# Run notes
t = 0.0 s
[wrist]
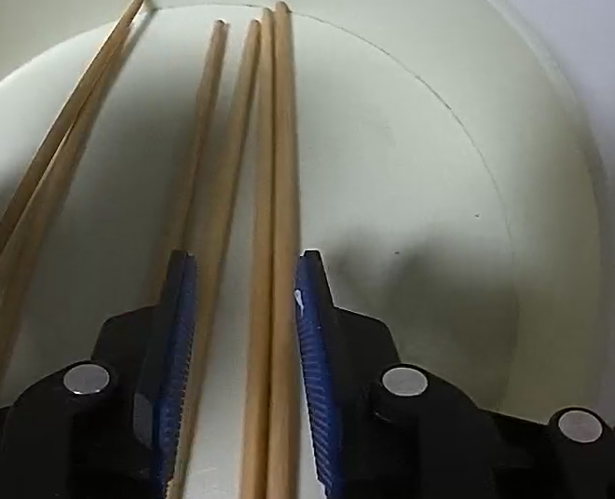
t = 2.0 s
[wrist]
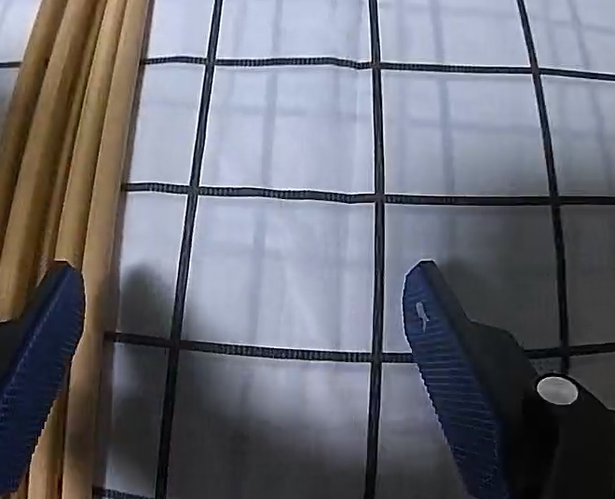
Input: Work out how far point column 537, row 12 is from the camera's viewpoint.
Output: 15.7 centimetres
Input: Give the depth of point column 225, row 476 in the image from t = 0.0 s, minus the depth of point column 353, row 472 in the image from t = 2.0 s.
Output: 4.4 centimetres
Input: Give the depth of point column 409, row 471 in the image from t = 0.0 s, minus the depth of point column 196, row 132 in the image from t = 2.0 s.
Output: -7.3 centimetres
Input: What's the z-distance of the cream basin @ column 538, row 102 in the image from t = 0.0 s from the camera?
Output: 15.6 centimetres
